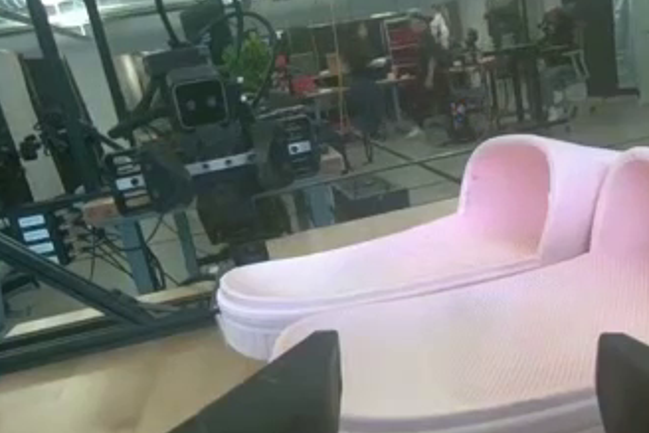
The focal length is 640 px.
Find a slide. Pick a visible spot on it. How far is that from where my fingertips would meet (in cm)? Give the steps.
Where the fingertips would meet: pixel (474, 371), depth ≈ 10.9 cm
Slide: pixel (517, 228), depth ≈ 26.1 cm
Ahead = object depth - fingertip depth = 26.1 - 10.9 = 15.2 cm
Right of the fingertips ≈ 3.2 cm
Down from the fingertips ≈ -3.2 cm
Distance = sqrt(ahead^2 + right^2 + down^2) = sqrt(15.2^2 + 3.2^2 + (-3.2)^2) = 15.9 cm
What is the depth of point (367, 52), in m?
4.30
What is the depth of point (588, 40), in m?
4.28
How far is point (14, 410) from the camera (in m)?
0.62
